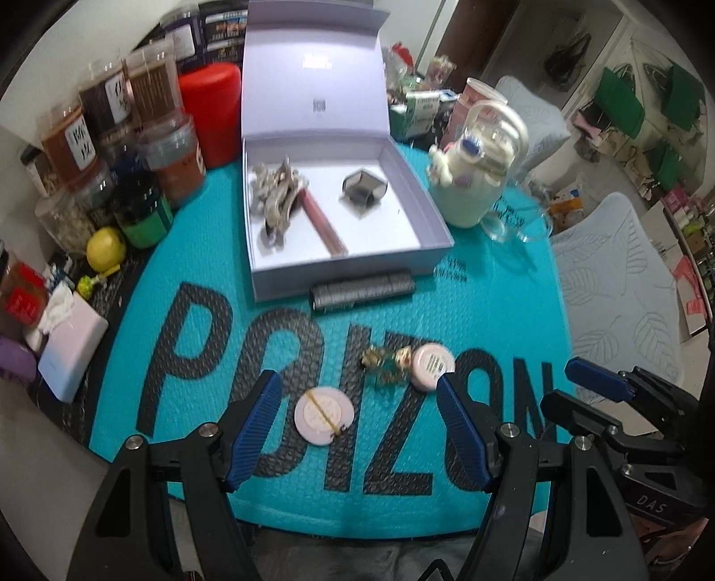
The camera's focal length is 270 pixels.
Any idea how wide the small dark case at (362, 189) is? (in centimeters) 5.4 cm
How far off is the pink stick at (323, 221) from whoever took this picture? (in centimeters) 31.9 cm
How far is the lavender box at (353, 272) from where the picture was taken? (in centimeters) 28.4 cm
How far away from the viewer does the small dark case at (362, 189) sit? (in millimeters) 334 mm
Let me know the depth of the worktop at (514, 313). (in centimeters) 34.9 cm
